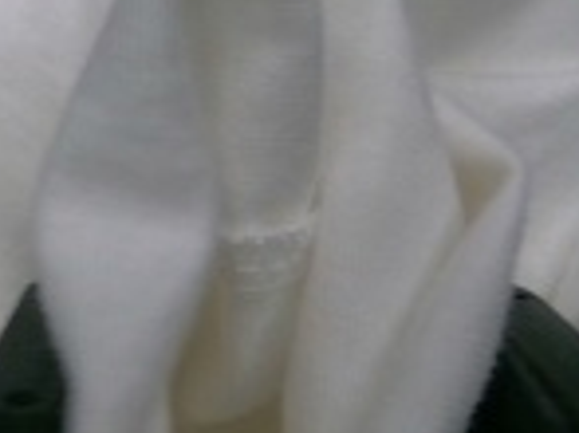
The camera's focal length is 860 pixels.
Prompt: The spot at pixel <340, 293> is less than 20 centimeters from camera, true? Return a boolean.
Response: True

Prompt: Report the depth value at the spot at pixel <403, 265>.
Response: Roughly 8.9 centimeters

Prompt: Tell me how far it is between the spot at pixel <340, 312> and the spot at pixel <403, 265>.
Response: Roughly 0.9 centimeters

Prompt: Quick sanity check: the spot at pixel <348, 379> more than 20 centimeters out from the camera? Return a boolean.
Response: False

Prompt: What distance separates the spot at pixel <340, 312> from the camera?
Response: Roughly 8.6 centimeters

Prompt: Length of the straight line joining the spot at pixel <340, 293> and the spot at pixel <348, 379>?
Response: Roughly 0.9 centimeters

